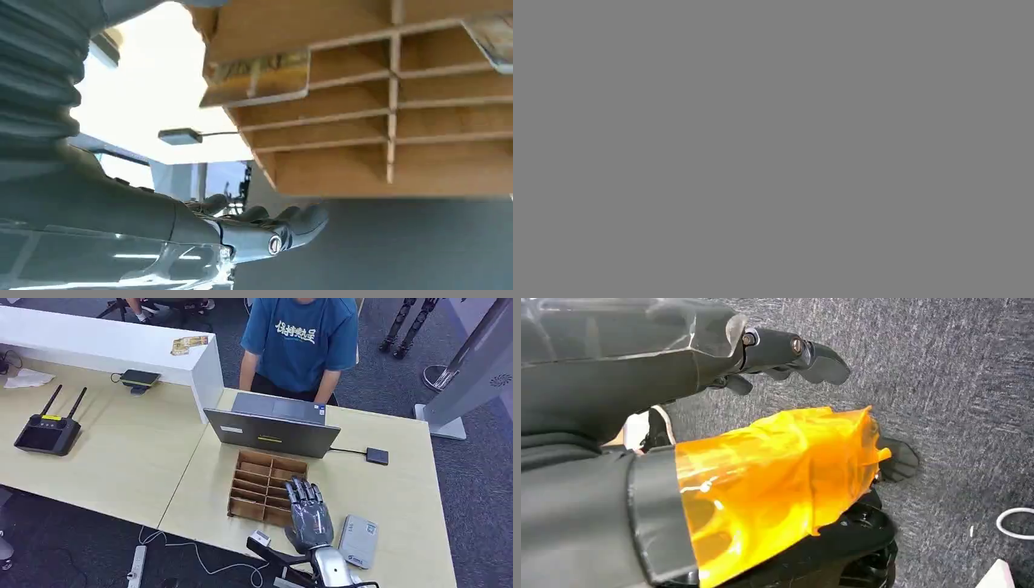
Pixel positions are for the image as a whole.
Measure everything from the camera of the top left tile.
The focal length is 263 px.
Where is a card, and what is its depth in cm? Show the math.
Position in the image: (257, 79)
Opposite edges: (208, 87), (307, 69)
Size in the image = sqrt((307 - 208)**2 + (87 - 69)**2) = 101 px
Real size ~ 5.2 cm
Distance from the camera = focal length * real size / size in the image = 263 * 5.2 / 101 = 13.5 cm
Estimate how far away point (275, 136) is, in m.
0.203
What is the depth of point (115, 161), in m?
3.692
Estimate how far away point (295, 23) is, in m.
0.142
